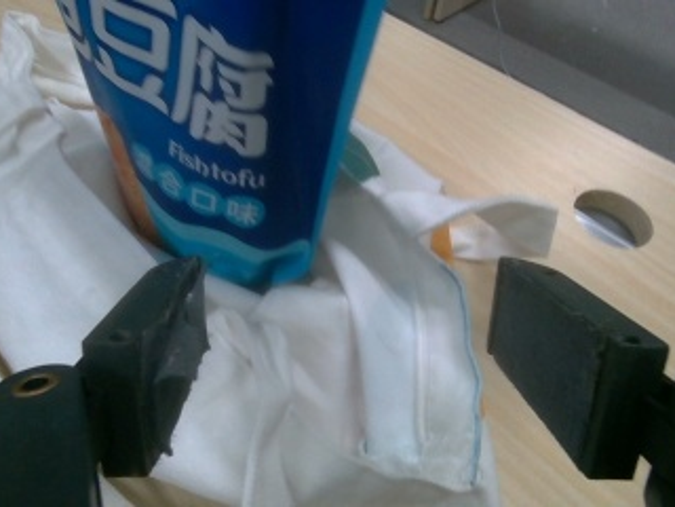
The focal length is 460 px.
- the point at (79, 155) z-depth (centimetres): 22.1
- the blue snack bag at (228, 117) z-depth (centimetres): 14.0
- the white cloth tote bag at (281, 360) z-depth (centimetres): 16.4
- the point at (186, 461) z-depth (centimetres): 15.1
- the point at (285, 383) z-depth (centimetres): 15.9
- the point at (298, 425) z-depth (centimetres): 15.6
